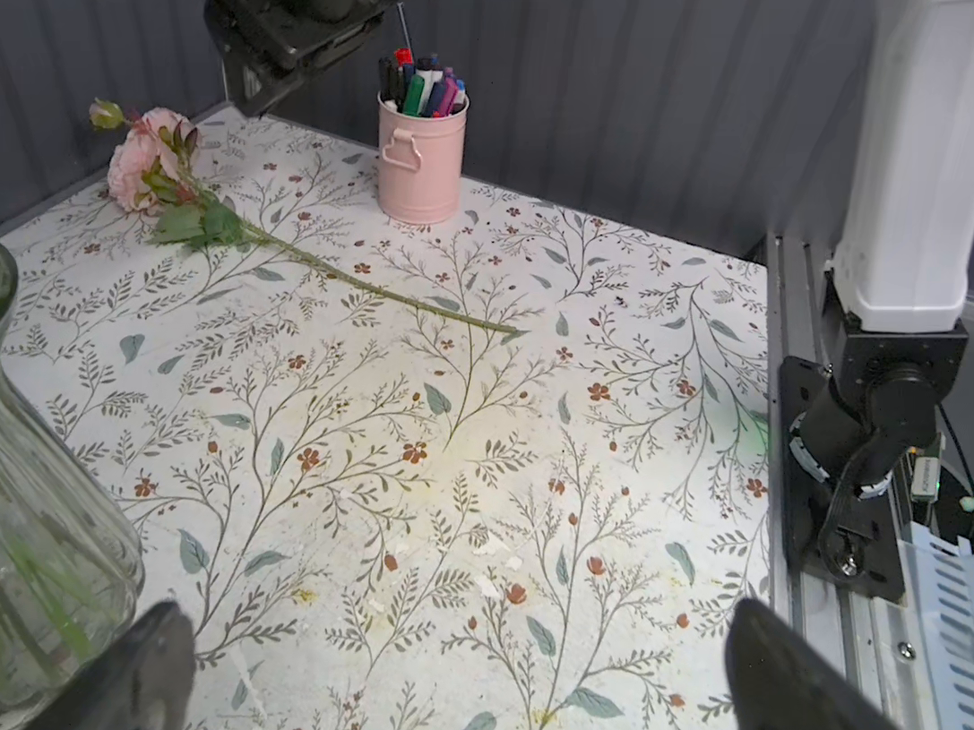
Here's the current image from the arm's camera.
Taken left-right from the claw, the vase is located 7.3in left.
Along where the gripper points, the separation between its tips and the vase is 4.4in.
